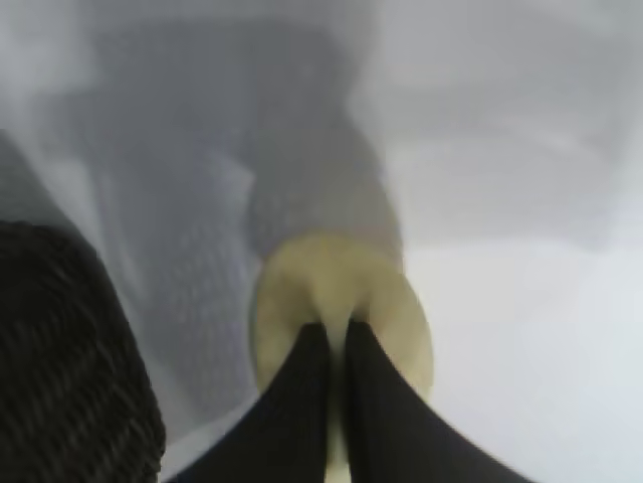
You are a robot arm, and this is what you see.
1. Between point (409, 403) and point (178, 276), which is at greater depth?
point (178, 276)
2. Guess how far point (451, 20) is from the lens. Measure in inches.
around 5.4 inches
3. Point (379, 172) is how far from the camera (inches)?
around 6.4 inches
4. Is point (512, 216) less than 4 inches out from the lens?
no
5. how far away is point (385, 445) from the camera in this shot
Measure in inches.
around 2.8 inches
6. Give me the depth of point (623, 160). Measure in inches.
around 5.5 inches
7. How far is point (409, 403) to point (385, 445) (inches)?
around 0.5 inches
